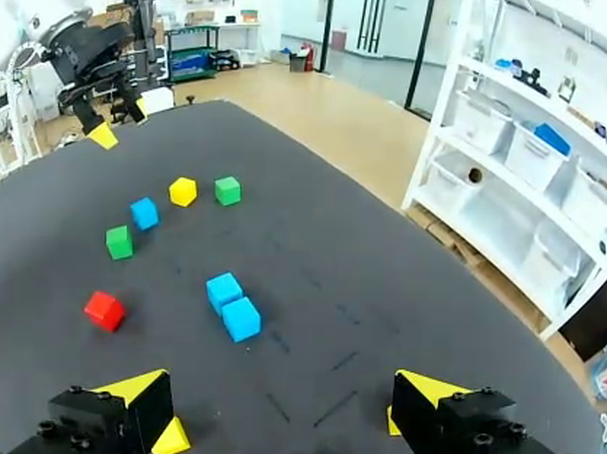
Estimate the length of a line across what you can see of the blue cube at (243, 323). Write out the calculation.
Real size ≈ 4.0 cm
Edges: (233, 301), (250, 336)
Apparent size = sqrt((250 - 233)^2 + (336 - 301)^2) = 39 px
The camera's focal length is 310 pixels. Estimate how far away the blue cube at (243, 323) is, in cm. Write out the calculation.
Depth = focal length * real size / apparent size = 310 * 4.0 / 39 = 31.8 cm
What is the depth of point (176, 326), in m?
0.317
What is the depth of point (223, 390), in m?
0.276
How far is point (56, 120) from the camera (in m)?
2.532
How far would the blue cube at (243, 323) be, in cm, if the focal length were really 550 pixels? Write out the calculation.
Depth = focal length * real size / apparent size = 550 * 4.0 / 39 = 56.4 cm
